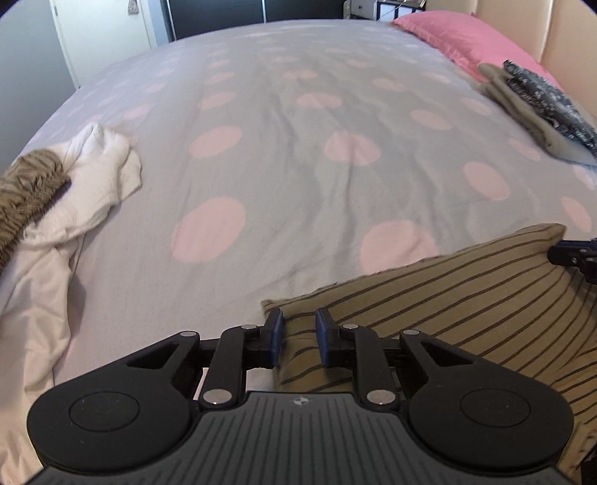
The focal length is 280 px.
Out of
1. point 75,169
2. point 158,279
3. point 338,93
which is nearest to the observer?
point 158,279

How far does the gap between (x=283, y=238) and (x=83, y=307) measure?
202mm

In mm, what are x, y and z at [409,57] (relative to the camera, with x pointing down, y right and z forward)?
(-568, 315, 635)

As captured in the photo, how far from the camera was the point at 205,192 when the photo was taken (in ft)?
0.904

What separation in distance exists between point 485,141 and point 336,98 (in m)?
0.256

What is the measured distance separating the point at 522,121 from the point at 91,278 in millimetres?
744

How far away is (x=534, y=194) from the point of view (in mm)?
280

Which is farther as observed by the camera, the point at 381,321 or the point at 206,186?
the point at 206,186

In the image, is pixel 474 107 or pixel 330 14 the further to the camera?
pixel 330 14

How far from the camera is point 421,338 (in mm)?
90

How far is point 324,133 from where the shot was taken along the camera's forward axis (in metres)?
0.340

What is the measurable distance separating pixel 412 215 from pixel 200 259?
199 mm

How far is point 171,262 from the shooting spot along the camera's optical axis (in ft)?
0.739

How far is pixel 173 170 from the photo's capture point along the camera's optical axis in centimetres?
30.1

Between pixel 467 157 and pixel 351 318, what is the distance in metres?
0.305

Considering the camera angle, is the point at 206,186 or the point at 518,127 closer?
the point at 206,186

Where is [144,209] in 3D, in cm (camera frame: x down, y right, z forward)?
(-4.3, -16.8, 26.3)

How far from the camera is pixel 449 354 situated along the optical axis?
78 mm

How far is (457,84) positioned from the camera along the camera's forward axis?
514 millimetres

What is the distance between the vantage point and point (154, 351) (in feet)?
0.256

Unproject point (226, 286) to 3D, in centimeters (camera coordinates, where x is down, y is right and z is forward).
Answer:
(2.8, -5.9, 21.2)

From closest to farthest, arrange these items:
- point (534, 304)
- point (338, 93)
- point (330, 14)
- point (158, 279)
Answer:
point (534, 304), point (158, 279), point (338, 93), point (330, 14)

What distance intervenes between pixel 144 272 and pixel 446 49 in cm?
112.2
